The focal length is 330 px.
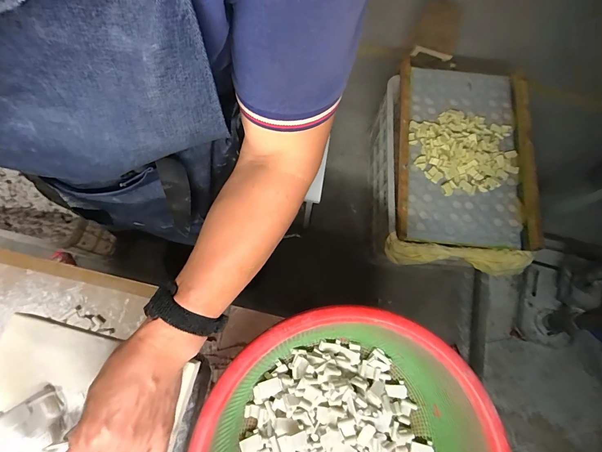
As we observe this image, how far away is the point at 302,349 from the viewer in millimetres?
586

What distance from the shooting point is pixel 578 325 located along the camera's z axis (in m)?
1.043

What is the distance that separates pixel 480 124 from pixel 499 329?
0.737 meters

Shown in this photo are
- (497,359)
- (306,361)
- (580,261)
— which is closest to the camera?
(306,361)

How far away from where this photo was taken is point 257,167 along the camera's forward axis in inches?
12.08

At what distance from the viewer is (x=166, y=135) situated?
9.44 inches

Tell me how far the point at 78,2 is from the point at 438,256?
1023 millimetres

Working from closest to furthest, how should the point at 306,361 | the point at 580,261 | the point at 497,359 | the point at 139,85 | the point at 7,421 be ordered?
the point at 139,85 → the point at 7,421 → the point at 306,361 → the point at 580,261 → the point at 497,359

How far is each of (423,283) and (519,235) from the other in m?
0.372

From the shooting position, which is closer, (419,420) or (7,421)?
(7,421)

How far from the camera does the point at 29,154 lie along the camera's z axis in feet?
0.878

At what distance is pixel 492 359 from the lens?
1.179 meters

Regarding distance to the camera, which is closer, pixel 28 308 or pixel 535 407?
pixel 28 308

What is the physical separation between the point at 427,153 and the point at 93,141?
3.241ft

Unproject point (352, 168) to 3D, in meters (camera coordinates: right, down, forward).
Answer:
(0.225, -0.250, 1.438)

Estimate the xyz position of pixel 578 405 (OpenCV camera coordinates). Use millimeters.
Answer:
(888, 575, 1048)

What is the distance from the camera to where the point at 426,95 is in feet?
3.699

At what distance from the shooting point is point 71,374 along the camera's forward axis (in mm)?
355

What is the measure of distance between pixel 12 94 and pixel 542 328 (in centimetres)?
144.0

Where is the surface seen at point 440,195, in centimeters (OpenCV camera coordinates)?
(43.1, -9.5, 100.9)

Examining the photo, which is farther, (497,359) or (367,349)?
(497,359)

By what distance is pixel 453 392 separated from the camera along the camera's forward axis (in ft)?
1.662

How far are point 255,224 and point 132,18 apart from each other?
0.177m
